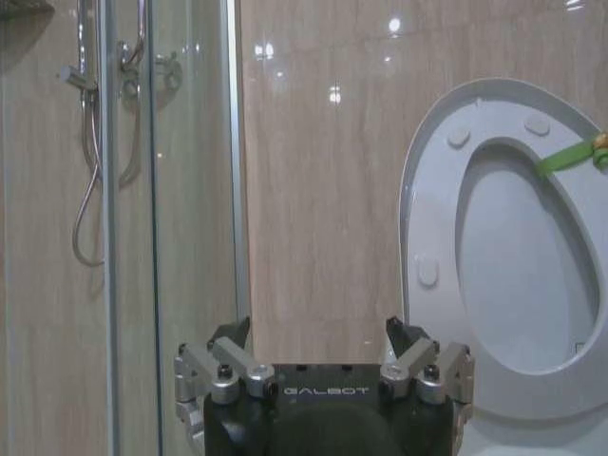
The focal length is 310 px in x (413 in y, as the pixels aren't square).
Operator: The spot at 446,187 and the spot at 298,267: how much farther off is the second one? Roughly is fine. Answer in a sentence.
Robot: With the spot at 446,187 set to zero depth, the spot at 298,267 sits at 344 millimetres.
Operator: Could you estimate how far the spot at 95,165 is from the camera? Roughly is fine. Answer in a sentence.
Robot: The camera sees the spot at 95,165 at a depth of 988 millimetres.
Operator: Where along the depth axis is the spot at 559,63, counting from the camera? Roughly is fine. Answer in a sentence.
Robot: The estimated depth of the spot at 559,63 from the camera is 801 millimetres.
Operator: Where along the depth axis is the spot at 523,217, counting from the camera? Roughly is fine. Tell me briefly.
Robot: The depth of the spot at 523,217 is 562 millimetres.
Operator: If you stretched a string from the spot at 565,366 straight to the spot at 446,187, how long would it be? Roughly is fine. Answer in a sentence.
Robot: distance from the spot at 565,366 to the spot at 446,187 is roughly 269 millimetres
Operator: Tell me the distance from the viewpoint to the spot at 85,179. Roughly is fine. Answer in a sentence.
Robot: The camera is separated from the spot at 85,179 by 998 millimetres.
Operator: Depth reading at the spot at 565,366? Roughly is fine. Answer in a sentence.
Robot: Along the camera's viewing axis, the spot at 565,366 is 445 millimetres out.
